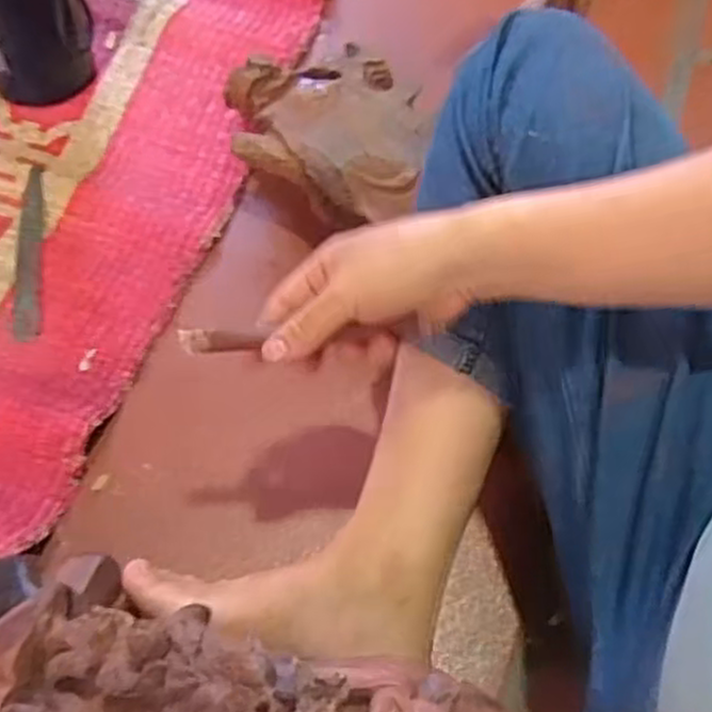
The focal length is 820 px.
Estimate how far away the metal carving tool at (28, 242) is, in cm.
68.1
